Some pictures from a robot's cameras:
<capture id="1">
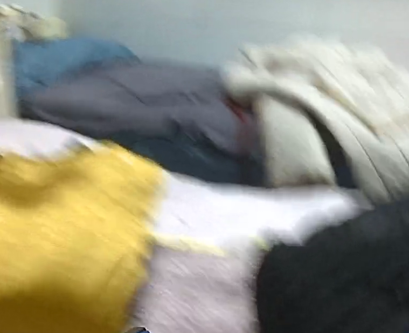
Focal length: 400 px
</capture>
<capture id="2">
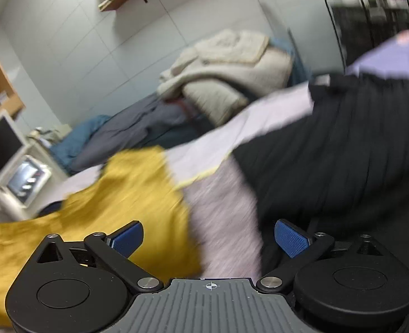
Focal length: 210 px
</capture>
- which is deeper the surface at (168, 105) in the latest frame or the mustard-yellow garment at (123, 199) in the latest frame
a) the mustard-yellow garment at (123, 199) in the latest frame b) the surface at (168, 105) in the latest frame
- b
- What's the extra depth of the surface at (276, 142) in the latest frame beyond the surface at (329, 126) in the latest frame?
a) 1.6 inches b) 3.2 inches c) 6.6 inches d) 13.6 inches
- a
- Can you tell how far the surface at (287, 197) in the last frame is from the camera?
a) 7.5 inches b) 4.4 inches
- a
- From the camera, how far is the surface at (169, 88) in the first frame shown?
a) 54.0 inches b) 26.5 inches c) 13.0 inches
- a
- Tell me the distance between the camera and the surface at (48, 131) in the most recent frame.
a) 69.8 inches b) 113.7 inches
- a
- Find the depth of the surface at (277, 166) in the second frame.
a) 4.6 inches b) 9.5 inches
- b
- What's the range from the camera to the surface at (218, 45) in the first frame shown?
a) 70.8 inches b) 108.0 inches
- a
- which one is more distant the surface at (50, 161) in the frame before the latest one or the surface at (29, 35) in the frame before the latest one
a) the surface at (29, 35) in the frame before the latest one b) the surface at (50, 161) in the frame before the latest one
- a
